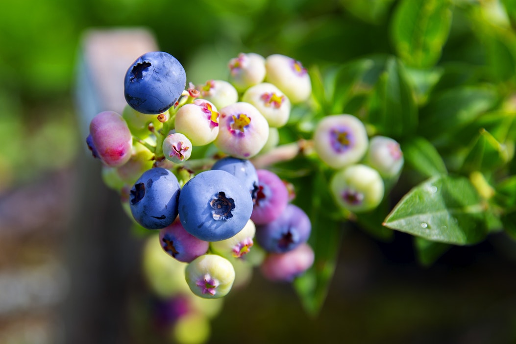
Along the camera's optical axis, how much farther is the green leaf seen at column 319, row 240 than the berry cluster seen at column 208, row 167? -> Around 3.3 cm, I think.
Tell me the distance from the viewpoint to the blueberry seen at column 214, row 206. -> It's 15.2 cm away.
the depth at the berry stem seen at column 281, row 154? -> I'd say 18.8 cm.
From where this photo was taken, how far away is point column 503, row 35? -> Maybe 22.5 cm.
